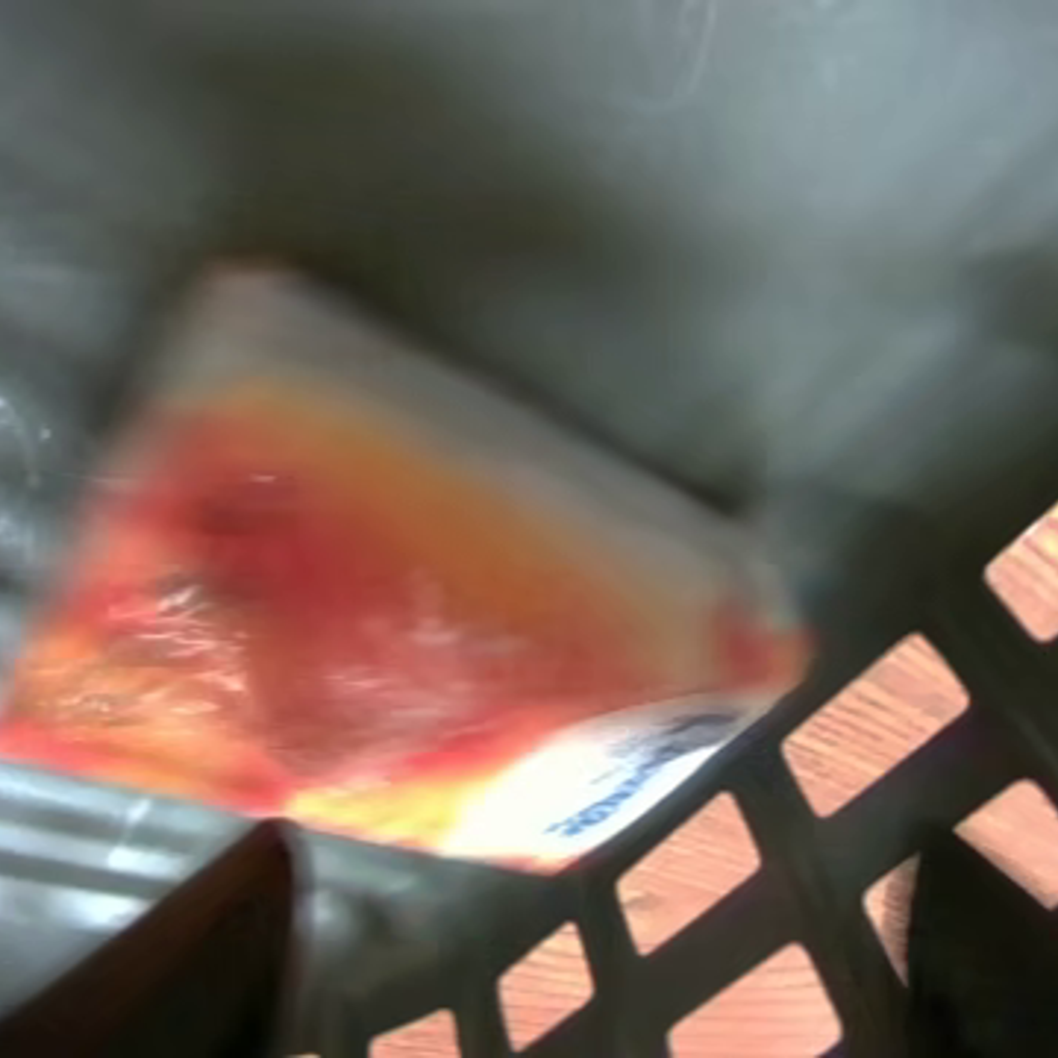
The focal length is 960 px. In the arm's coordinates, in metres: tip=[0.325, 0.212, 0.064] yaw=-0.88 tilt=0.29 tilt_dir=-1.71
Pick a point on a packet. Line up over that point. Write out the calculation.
Packet: pixel (407, 633)
Spot straight below the gripper: (541, 709)
Offset right in the picture ≈ -0.015 m
Offset up in the picture ≈ 0.012 m
Picture right, in the arm's axes = (cos(yaw), sin(yaw)) = (cos(-0.88), sin(-0.88)) = (0.637, -0.771)
Picture up, in the arm's axes = (-sin(yaw), cos(yaw)) = (0.771, 0.637)
Move = offset right * picture right + offset up * picture up = -0.015 * (0.637, -0.771) + 0.012 * (0.771, 0.637) = (0.000, 0.019) m
Goal = tip + move = (0.325, 0.212) + (0.000, 0.019) = (0.325, 0.231) m
Distance to move = sqrt(0.000^2 + 0.019^2) = 0.019 m
Already lined up (within 0.02 m)? 0.019 < 0.02, so yes
